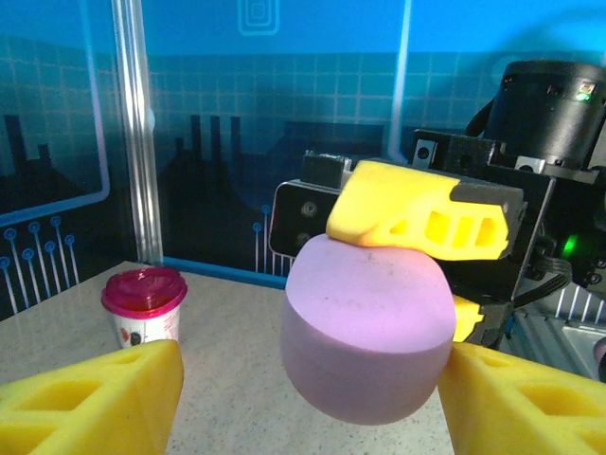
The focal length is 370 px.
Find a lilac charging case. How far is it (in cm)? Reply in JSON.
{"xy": [365, 327], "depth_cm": 7.7}
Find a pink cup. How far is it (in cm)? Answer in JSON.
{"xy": [145, 307], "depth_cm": 40.1}
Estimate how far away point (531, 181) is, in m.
0.138
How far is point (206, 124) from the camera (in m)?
0.704
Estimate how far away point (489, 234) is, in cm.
12.3
